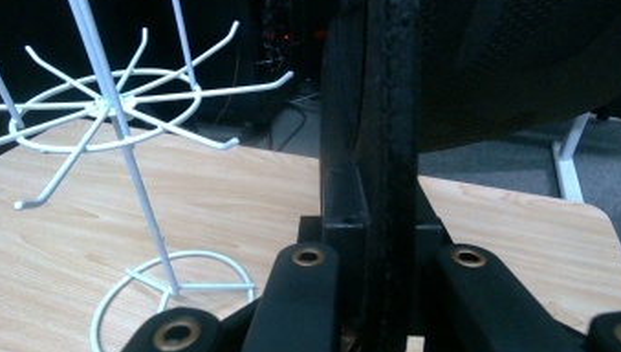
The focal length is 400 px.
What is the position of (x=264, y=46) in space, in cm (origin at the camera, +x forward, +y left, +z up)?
(184.2, 20.9, 59.4)

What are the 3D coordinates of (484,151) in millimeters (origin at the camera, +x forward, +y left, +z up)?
(1674, -745, 106)

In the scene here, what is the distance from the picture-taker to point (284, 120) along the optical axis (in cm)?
192.0

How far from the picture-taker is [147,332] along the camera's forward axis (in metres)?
0.06

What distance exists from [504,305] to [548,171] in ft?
5.73

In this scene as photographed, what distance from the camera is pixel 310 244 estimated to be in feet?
0.25

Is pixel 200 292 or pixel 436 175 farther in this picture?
pixel 436 175

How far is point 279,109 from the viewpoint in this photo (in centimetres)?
198.5

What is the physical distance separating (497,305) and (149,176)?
0.53 meters

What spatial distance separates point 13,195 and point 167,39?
1.22m

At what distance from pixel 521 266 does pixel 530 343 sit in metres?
0.39

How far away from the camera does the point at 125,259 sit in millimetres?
410

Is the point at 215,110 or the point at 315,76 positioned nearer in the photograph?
the point at 215,110

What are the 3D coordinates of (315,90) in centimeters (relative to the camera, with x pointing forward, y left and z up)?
(219.2, -3.2, 46.8)

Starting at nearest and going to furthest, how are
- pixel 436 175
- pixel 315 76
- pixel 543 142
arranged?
1. pixel 436 175
2. pixel 543 142
3. pixel 315 76

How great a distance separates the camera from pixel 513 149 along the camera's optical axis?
1.69 metres

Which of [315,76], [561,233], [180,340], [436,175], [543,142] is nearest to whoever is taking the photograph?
[180,340]

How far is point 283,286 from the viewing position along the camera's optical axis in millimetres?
66

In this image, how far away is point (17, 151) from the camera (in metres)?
0.59

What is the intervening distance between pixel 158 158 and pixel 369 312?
0.55 metres

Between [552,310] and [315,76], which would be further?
[315,76]

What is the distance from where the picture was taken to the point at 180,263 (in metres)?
0.40
